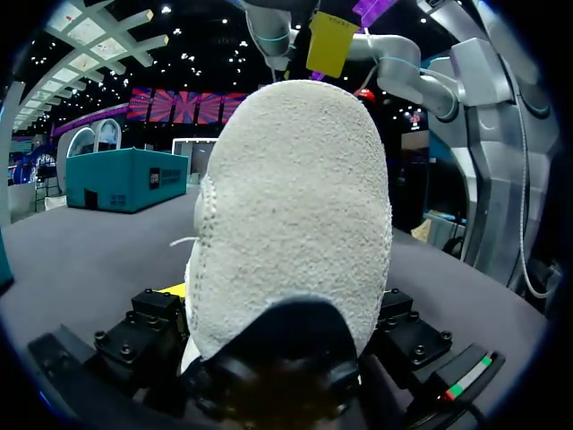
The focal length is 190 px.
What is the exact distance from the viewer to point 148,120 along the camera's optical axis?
3.994 metres

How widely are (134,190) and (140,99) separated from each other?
5.989 meters

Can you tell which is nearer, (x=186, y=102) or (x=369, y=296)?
(x=369, y=296)

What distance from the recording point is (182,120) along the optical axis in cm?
460.2

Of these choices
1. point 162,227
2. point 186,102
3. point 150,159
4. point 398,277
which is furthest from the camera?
point 186,102

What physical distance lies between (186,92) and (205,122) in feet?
3.995

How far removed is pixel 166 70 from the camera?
3689 mm

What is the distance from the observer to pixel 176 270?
0.540 feet

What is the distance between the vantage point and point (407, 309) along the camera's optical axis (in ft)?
0.216

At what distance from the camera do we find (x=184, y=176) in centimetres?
62.8

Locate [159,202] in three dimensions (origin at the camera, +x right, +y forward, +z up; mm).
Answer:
(-337, 455, 35)

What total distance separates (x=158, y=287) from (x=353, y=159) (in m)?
0.169

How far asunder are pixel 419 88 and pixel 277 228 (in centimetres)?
57.5

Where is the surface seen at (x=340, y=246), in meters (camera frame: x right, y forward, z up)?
(0.017, 0.050, -0.009)

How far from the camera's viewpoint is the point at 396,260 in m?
0.233

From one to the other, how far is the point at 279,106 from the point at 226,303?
0.206 ft

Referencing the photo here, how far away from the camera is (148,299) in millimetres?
61

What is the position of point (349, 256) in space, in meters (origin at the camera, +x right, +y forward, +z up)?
(0.020, 0.050, -0.012)

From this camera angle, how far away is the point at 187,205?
0.468 metres

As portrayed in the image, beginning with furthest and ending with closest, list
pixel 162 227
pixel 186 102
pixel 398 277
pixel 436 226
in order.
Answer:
pixel 186 102, pixel 436 226, pixel 162 227, pixel 398 277

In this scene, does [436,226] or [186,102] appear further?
[186,102]

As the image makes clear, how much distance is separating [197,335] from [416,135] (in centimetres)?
479.7

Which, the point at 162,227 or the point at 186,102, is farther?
the point at 186,102
